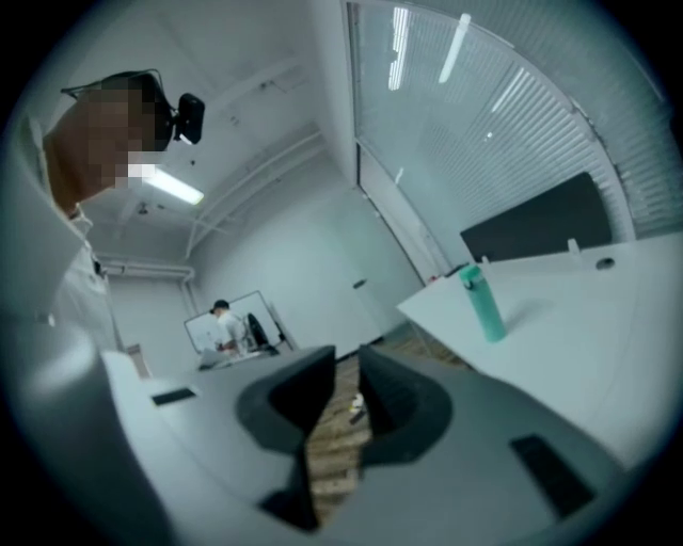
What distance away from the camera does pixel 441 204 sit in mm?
991

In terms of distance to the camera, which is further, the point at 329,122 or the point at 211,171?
the point at 211,171

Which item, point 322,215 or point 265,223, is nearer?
point 322,215

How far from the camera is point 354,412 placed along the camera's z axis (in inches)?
48.51

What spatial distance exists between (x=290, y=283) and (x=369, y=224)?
162.0 centimetres

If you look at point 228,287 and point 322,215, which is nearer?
point 322,215

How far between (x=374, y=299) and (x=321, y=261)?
104.0 cm

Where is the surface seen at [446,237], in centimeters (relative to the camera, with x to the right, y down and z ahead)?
(82.5, -25.6, 114.2)

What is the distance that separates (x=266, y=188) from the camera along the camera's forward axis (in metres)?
2.78

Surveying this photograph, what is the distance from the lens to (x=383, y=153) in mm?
1222

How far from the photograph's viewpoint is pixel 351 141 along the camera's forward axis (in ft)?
4.99

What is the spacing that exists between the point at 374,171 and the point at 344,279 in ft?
5.44

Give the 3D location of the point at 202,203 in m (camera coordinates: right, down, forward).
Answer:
(-2.631, -1.233, 2.286)

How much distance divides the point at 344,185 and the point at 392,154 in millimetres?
1675

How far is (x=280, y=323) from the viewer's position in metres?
2.65

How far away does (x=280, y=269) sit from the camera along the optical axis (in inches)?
106.07

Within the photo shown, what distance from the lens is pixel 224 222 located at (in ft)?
9.40
